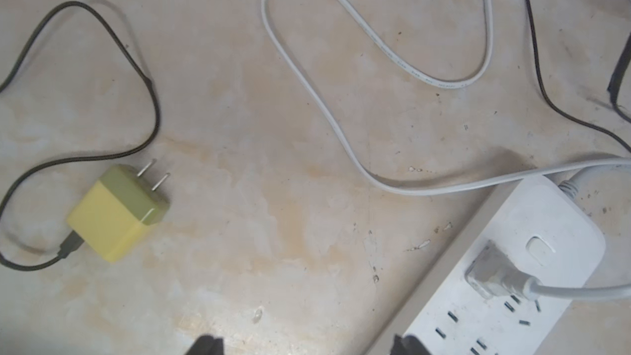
- Holding the gripper still, which way must the white plug be shifted, left or right as the camera sees it, to end up at the gripper?
1. right 2. left
- 2
- Zoomed in at the top of this image and scrolling down, which of the white plug or the white power strip comes into view first?
1. the white power strip 2. the white plug
- 1
- In a left-right flipped copy of this picture, which side would the white plug be on relative to the yellow adapter, left or right?
1. right 2. left
- 2
- If the image were rotated 180 degrees in its own plane, which side of the white power strip would the yellow adapter be on, right or left?
1. right 2. left
- 1
- To separate the white power strip from the gripper, is it good advice to move the white power strip toward the camera image's right?
1. no 2. yes
- 2
